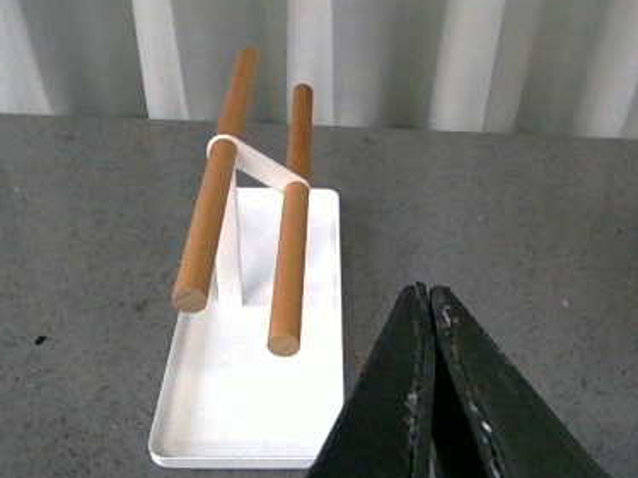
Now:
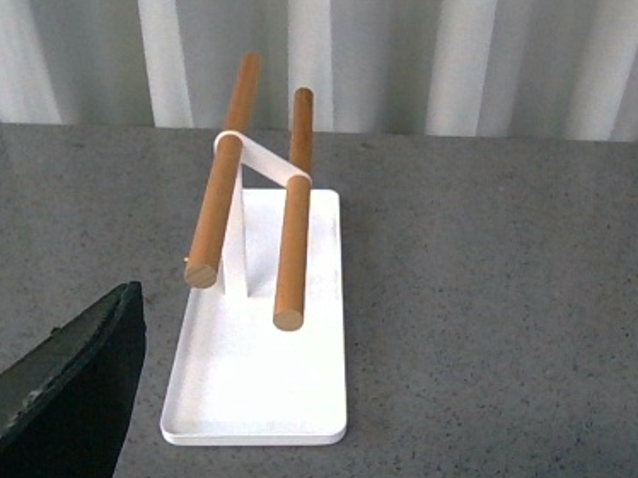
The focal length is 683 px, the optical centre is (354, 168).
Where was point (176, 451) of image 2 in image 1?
[165, 474]
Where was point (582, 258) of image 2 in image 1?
[591, 265]
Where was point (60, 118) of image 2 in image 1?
[50, 108]
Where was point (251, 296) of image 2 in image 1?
[246, 304]
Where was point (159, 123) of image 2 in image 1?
[153, 115]
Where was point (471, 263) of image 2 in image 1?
[476, 270]
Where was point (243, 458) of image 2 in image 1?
out of view
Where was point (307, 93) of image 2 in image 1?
[307, 90]
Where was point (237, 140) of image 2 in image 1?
[232, 145]
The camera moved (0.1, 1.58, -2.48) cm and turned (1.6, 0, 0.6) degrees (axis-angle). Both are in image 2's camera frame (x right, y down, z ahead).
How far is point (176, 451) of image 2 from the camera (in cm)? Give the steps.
Match in image 1: (165, 474)
Lens distortion: small
With the camera's turn undone = (165, 474) rotated by (-1.6, 0, -0.6) degrees = (166, 499)
Parallax in y = 499 - 451 = 48 px
Pixels from centre = 499 - 168 = 331 px
Depth = (focal length * move down - pixels from centre * move ahead) / parallax = (683 * 1.58 - 331 * (-2.48)) / 48 = (1079.14 - (-820.88)) / 48 = 1900.02 / 48 = 39.6 cm
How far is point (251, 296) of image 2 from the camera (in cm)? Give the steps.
Match in image 1: (246, 304)
Lens distortion: small
With the camera's turn undone = (246, 304) rotated by (-1.6, 0, -0.6) degrees = (247, 325)
Parallax in y = 325 - 296 = 29 px
Pixels from centre = 325 - 168 = 157 px
Depth = (focal length * move down - pixels from centre * move ahead) / parallax = (683 * 1.58 - 157 * (-2.48)) / 29 = (1079.14 - (-389.36)) / 29 = 1468.5 / 29 = 50.6 cm
